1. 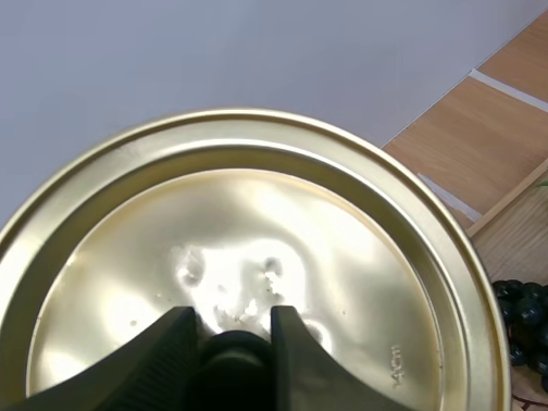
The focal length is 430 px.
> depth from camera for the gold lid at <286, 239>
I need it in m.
Approx. 0.165 m
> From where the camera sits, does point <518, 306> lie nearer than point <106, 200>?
Nope
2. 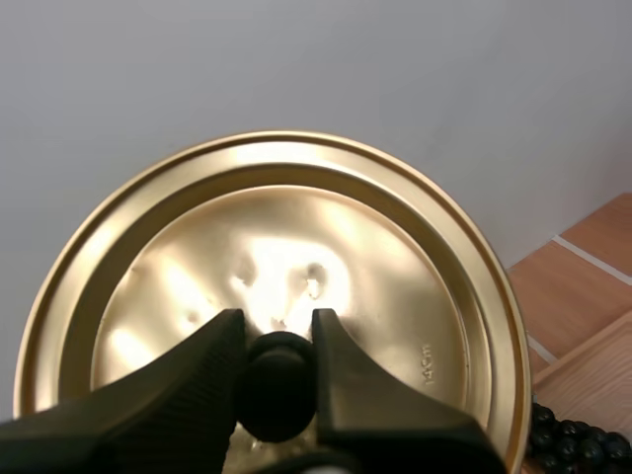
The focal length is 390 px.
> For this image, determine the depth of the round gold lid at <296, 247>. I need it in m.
Approx. 0.165 m
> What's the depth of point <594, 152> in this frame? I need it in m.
Approx. 0.531 m
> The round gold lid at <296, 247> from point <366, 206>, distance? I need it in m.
Approx. 0.036 m
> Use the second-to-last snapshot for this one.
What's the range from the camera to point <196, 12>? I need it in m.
Approx. 0.279 m
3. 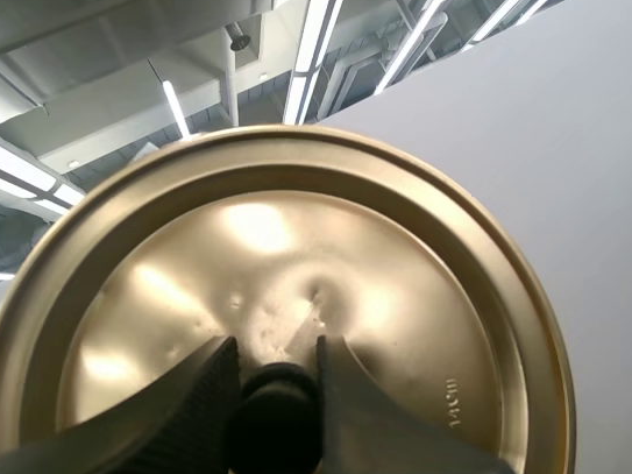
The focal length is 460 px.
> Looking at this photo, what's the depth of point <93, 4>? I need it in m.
Approx. 1.864 m
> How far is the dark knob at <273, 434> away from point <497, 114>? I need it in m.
Approx. 0.460 m
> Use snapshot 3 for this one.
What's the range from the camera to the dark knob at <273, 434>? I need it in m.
Approx. 0.106 m
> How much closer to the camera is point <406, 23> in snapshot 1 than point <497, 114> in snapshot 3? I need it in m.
0.068 m
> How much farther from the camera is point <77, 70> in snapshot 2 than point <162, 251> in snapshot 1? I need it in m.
0.066 m
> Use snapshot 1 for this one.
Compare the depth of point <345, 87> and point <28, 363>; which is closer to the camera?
Point <28, 363>
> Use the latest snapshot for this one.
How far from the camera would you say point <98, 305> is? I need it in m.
Approx. 0.152 m
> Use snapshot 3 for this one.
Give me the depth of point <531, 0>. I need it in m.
Approx. 3.534 m
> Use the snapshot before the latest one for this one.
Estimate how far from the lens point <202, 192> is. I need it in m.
Approx. 0.167 m
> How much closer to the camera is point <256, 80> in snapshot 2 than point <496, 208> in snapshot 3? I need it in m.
0.186 m
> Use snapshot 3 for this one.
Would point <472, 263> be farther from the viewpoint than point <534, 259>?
Nope
